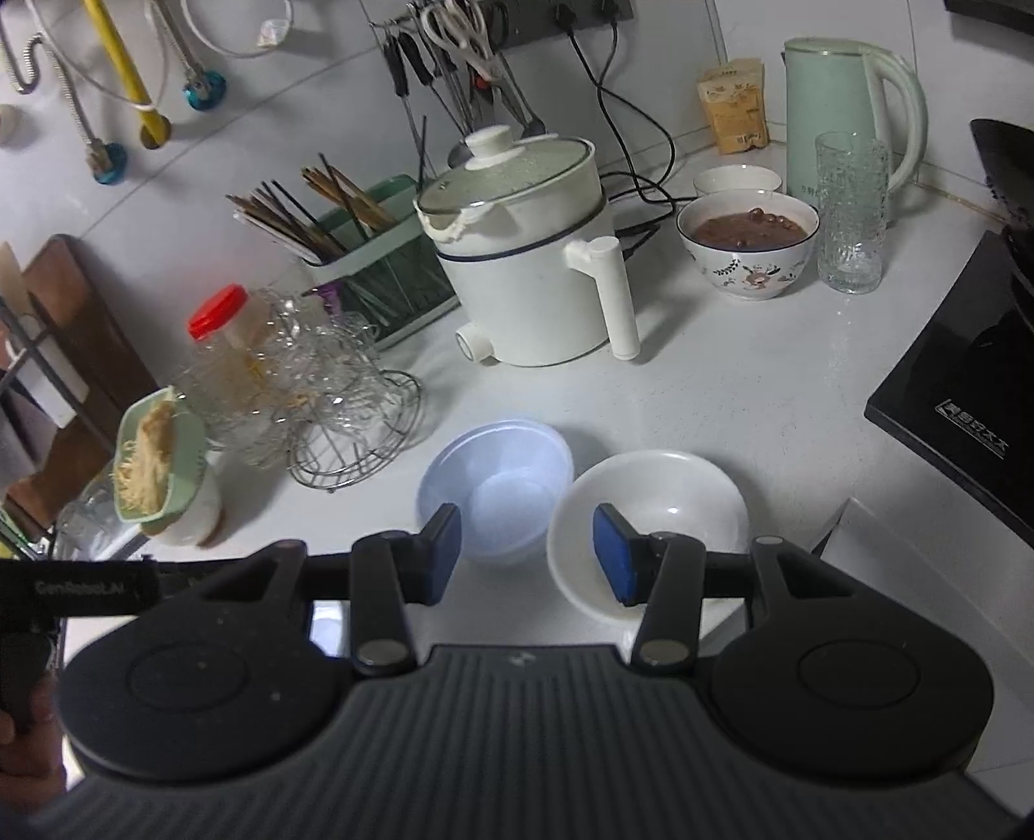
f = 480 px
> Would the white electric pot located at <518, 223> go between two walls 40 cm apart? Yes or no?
Yes
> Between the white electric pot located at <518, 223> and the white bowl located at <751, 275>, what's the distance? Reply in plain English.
Measured in 3D, the distance from the white electric pot located at <518, 223> to the white bowl located at <751, 275> is 22 cm.
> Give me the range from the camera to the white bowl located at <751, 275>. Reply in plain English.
By my estimate, the white bowl located at <751, 275> is 40 cm from the camera.
